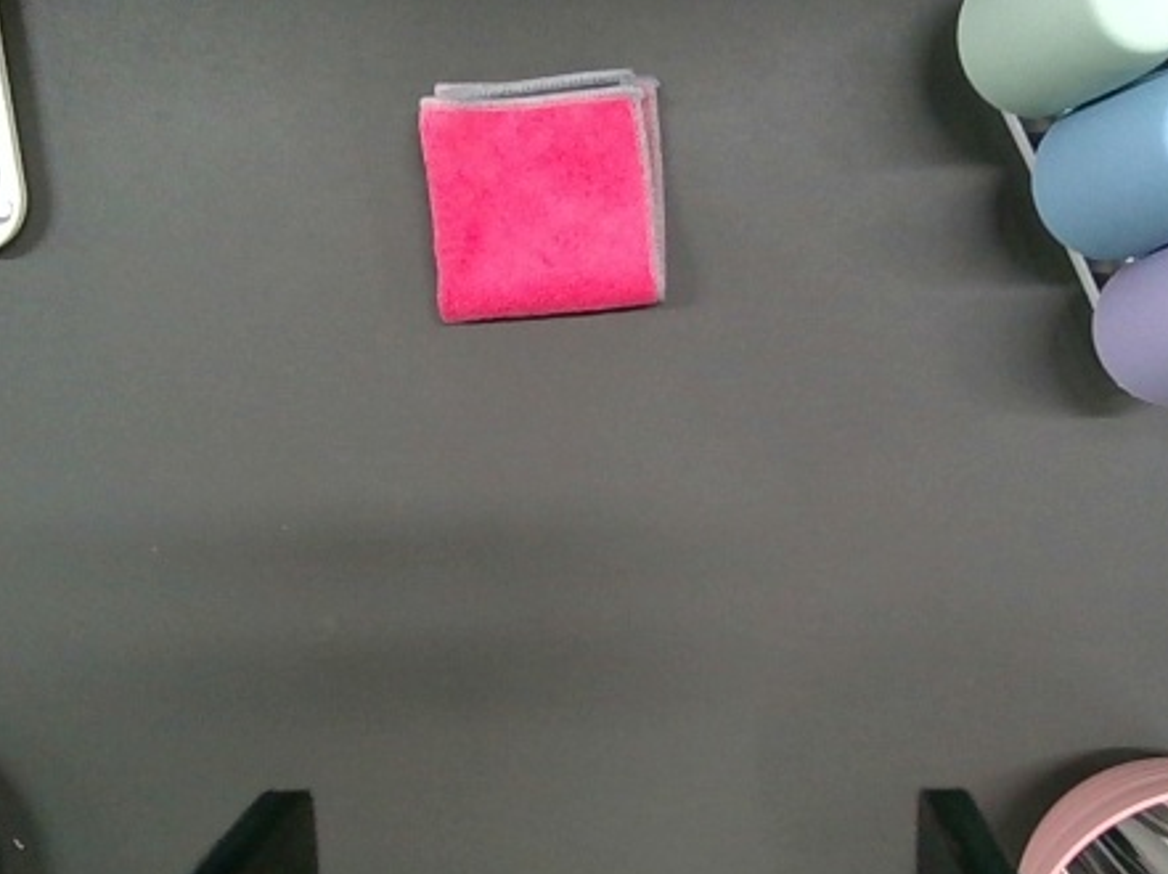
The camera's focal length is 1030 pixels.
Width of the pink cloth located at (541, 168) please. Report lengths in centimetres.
I'd put it at 12.0 cm.
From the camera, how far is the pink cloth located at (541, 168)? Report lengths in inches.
20.9 in from the camera.
